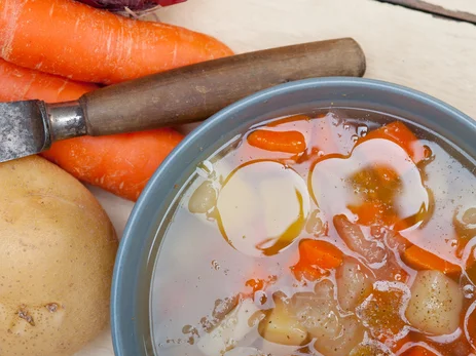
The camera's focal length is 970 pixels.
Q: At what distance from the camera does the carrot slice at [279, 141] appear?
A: I'd estimate 31.4cm.
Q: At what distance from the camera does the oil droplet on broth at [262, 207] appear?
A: I'd estimate 31.1cm.
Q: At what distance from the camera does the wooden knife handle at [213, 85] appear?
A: I'd estimate 32.0cm.
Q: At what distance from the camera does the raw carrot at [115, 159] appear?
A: I'd estimate 33.7cm.
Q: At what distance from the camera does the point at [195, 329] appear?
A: I'd estimate 31.0cm.
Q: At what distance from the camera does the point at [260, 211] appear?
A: I'd estimate 31.1cm.
